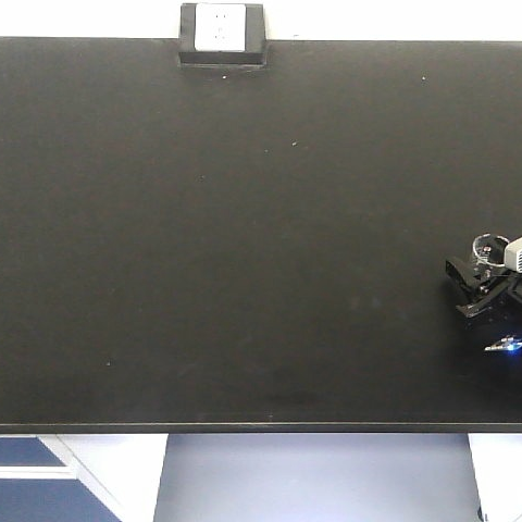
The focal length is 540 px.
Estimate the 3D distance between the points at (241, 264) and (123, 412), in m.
0.218
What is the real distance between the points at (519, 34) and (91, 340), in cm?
92.1
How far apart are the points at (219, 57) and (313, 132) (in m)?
0.254
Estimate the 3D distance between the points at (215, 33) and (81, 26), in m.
0.272
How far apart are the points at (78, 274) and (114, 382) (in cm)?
16.4
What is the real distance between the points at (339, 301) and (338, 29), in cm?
61.0
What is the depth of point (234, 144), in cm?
80.8
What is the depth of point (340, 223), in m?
0.708
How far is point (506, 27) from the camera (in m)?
1.004
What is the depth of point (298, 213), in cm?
72.6
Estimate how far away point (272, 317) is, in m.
0.612
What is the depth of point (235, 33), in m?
0.941
